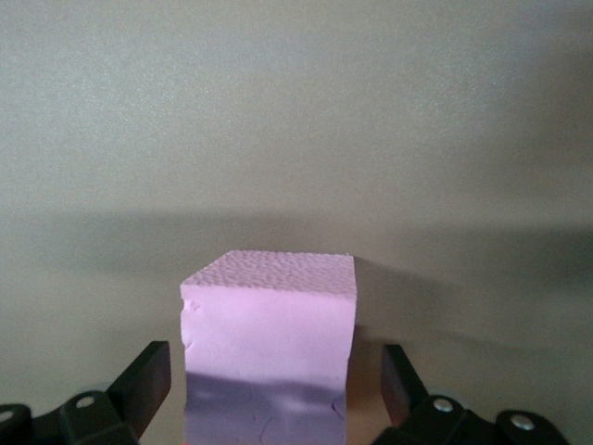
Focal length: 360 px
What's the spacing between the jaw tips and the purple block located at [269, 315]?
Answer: 0.057 metres
